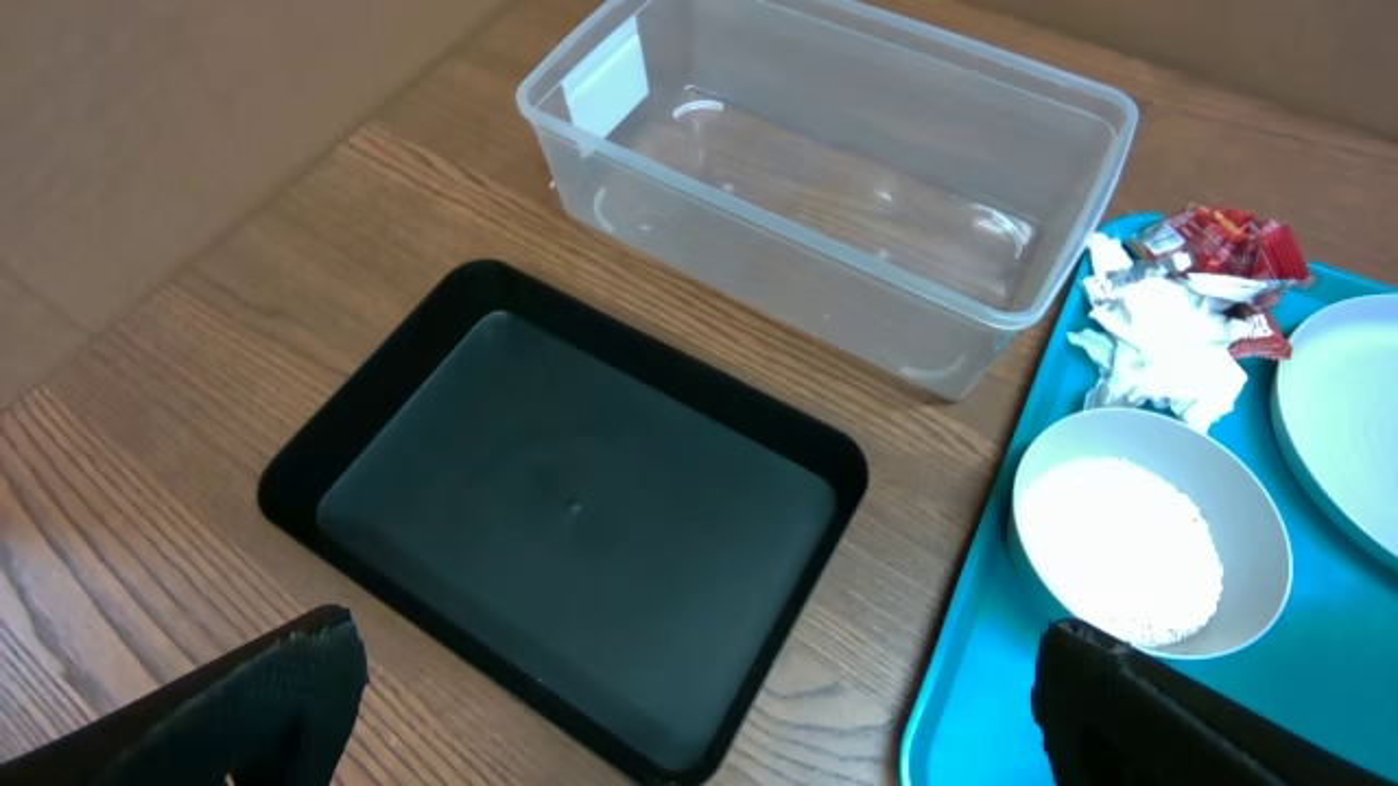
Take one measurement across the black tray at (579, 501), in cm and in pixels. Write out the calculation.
Physical span ≈ 27.1 cm
Opposite edges: (338, 392), (786, 631)
Span in the image = √((786 - 338)² + (631 - 392)²) = 508 px
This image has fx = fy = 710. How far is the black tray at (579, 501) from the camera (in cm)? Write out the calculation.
Distance from the camera = focal length × physical span / span in the image = 710 × 27.1 / 508 = 37.9 cm
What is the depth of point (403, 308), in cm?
46.1
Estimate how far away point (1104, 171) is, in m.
0.367
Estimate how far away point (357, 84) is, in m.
0.529
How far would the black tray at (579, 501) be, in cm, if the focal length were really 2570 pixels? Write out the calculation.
Distance from the camera = focal length × physical span / span in the image = 2570 × 27.1 / 508 = 137.1 cm
